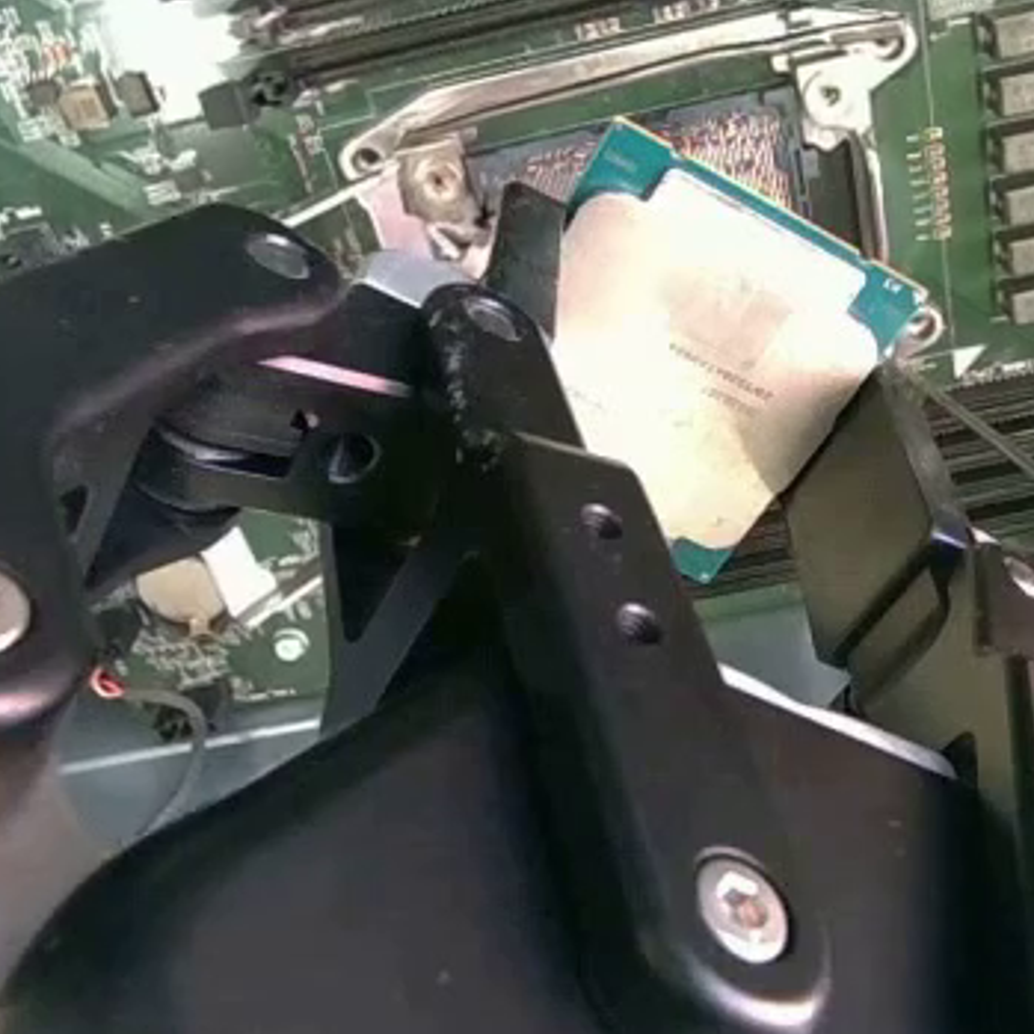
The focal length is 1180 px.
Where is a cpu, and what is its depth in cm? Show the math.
Location: (718, 386)
Opposite edges: (567, 209), (820, 446)
Size in the image = sqrt((820 - 567)**2 + (446 - 209)**2) = 347 px
True size ~ 4.5 cm
Depth = focal length * true size / size in the image = 1180 * 4.5 / 347 = 15.3 cm
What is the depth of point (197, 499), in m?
0.099
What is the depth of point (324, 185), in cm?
21.4
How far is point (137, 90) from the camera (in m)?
0.204
